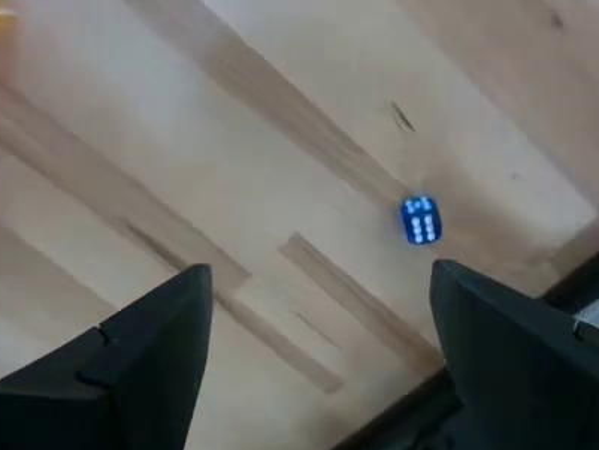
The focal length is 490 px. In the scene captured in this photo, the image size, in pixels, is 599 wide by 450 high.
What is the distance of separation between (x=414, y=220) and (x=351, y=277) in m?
0.039

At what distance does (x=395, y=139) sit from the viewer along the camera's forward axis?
186 millimetres

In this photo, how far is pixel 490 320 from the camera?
0.083 metres

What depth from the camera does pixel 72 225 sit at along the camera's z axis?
20.9 centimetres

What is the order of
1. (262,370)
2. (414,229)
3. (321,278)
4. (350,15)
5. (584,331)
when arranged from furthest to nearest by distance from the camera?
(262,370), (321,278), (414,229), (350,15), (584,331)

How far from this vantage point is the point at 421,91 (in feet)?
0.586

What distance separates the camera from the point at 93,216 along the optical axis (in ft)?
0.680

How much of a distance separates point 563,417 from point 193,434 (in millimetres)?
226

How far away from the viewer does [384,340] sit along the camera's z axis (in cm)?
22.4

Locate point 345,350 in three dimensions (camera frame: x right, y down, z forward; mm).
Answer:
(21, 58, 228)

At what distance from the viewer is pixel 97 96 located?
185 millimetres

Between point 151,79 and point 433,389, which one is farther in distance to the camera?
point 433,389

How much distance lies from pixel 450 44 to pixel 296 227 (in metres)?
0.091

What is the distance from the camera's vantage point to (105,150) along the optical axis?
0.194 meters

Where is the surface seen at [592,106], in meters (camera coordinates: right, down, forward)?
(0.106, -0.043, 0.177)

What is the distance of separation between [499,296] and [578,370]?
24 millimetres

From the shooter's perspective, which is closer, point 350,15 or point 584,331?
point 584,331
